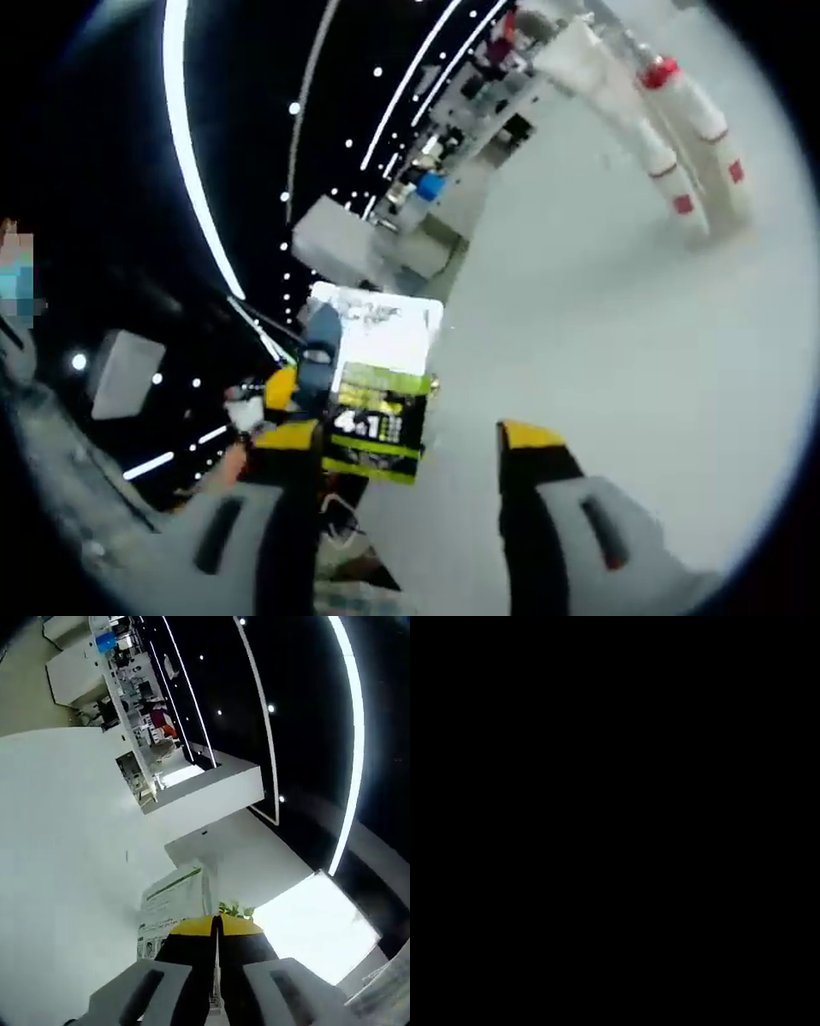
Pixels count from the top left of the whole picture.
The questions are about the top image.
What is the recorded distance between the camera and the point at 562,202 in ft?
1.170

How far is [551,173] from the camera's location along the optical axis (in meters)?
0.447

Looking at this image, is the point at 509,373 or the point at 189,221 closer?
the point at 509,373

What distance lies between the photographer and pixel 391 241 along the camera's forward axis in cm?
380.1

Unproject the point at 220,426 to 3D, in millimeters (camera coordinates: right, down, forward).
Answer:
(-3689, 2352, 3889)

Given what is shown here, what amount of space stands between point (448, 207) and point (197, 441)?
5.825 metres

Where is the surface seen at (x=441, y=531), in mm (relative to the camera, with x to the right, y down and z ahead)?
(33, 233, 205)

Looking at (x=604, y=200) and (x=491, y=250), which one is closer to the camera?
(x=604, y=200)

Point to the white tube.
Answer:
[615, 94]

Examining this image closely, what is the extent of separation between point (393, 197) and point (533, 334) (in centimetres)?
510.2

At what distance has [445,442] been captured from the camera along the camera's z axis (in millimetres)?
309

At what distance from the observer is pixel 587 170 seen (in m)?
0.324

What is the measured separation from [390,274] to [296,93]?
307.7cm

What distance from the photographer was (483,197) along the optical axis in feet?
7.964

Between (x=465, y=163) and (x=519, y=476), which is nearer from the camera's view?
(x=519, y=476)

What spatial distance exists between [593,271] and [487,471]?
22.9cm

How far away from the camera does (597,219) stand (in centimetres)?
25.7

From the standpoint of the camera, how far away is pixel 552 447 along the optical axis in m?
0.079
